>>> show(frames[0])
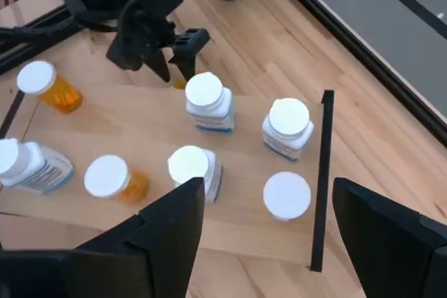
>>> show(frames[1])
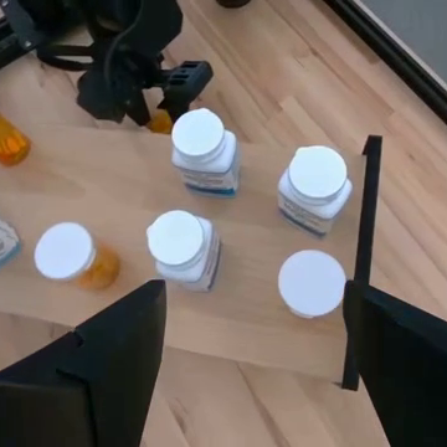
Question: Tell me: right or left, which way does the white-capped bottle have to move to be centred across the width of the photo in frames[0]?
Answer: right

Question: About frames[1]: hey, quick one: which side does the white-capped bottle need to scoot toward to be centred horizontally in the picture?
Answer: left

